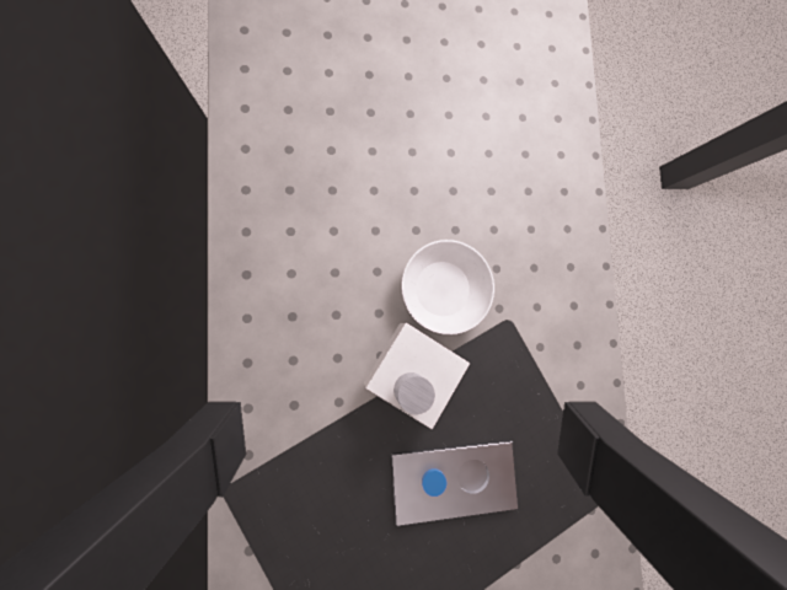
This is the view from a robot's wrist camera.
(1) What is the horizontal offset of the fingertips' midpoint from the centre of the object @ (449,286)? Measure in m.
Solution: 0.132 meters.
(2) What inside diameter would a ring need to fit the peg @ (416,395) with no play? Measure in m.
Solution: 0.038 meters.
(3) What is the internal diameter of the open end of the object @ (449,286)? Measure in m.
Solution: 0.109 meters.
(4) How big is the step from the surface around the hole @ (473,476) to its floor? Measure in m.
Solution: 0.007 meters.
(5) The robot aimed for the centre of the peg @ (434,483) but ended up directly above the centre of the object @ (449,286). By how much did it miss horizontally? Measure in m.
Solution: 0.230 meters.
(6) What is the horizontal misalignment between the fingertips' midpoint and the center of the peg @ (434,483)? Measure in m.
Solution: 0.169 meters.
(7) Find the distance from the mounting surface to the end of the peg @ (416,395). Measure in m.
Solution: 0.035 meters.
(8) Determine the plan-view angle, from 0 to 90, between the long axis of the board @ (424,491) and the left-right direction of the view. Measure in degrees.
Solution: 4 degrees.
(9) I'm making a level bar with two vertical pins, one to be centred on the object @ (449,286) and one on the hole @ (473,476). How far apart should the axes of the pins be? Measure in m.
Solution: 0.228 meters.
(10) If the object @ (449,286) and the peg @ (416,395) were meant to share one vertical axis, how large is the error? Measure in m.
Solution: 0.126 meters.
